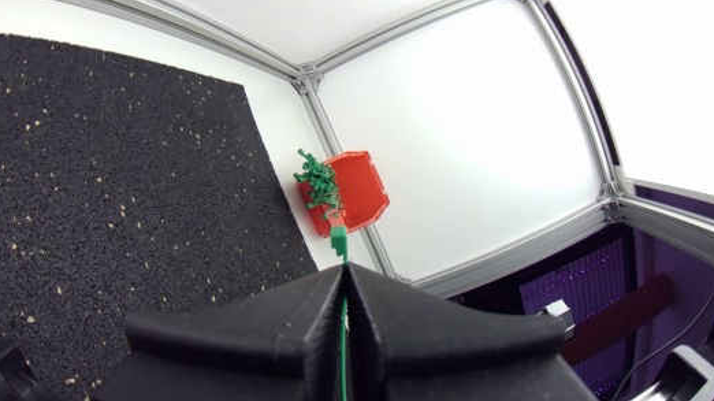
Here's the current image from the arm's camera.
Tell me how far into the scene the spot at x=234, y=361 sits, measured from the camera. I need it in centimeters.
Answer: About 3.6 cm.
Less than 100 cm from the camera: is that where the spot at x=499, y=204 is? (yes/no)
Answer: yes
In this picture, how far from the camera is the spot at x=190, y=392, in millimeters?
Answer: Close to 31 mm.
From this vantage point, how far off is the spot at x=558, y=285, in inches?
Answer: That's 91.4 in.
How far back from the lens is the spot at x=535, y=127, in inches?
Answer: Somewhere near 29.9 in.
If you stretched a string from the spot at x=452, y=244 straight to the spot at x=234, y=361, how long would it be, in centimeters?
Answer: Straight line: 89.1 cm.
